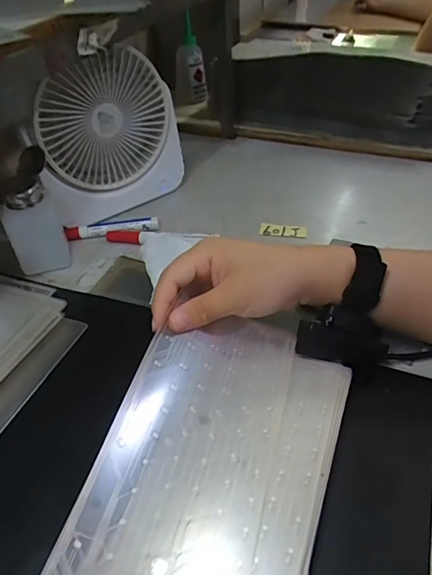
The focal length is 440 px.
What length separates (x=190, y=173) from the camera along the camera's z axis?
0.665m

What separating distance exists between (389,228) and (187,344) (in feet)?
1.179

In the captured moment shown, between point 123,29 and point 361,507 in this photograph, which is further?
point 123,29

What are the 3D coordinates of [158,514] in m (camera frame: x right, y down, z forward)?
(-0.036, 0.142, 0.276)

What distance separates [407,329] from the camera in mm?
373

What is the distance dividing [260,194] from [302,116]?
0.891 ft

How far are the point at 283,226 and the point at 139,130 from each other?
0.217 metres

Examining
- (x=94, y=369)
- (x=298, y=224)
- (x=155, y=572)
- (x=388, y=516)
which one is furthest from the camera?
(x=298, y=224)

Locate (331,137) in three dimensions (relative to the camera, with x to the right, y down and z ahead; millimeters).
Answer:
(194, -253, 741)

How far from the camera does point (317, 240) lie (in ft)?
1.773

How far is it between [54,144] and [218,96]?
12.69 inches

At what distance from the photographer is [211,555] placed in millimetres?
262

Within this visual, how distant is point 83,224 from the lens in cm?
56.0

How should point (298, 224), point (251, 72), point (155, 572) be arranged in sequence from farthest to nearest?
point (251, 72), point (298, 224), point (155, 572)

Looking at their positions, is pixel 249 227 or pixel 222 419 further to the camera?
pixel 249 227

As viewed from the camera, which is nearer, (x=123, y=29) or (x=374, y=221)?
(x=123, y=29)

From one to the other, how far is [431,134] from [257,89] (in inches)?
12.01

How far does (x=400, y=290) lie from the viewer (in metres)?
0.354

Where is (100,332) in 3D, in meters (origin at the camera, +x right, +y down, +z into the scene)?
(-0.114, 0.045, 0.436)

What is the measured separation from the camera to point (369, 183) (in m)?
0.625

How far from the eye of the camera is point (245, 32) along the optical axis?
1.314 meters

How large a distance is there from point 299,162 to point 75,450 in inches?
21.00

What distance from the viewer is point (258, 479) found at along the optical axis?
0.296m
